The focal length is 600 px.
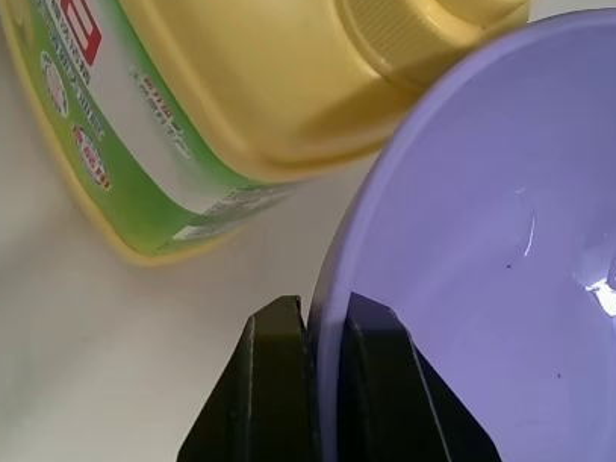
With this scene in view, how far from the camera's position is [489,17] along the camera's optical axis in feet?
0.37

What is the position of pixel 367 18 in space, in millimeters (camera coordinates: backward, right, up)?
(-118, 11, 41)

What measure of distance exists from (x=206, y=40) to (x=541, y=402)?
0.11m

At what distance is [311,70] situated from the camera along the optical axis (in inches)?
4.87

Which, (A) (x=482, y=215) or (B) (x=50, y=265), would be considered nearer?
(A) (x=482, y=215)

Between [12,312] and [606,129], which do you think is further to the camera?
[12,312]

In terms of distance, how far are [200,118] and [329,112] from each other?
0.03 meters

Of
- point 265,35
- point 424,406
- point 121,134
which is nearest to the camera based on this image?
point 424,406

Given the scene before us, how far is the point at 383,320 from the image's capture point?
0.263ft

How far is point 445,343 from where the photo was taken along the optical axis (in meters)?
0.13

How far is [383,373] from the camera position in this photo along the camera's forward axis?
0.235ft

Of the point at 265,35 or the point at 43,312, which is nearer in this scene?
the point at 265,35

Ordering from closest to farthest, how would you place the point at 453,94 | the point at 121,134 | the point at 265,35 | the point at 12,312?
the point at 453,94, the point at 265,35, the point at 121,134, the point at 12,312

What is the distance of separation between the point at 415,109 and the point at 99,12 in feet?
0.28

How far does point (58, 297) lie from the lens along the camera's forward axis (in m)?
0.23

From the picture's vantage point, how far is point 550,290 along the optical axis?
0.14 meters

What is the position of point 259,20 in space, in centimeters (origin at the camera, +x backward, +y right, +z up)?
(-12.1, -1.0, 4.2)

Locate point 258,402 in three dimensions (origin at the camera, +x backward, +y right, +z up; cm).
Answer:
(-6.8, -0.6, -2.0)

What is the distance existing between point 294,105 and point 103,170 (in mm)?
93

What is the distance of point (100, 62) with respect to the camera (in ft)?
0.49

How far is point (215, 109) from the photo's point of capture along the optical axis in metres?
0.13

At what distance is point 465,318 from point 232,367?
7.6cm
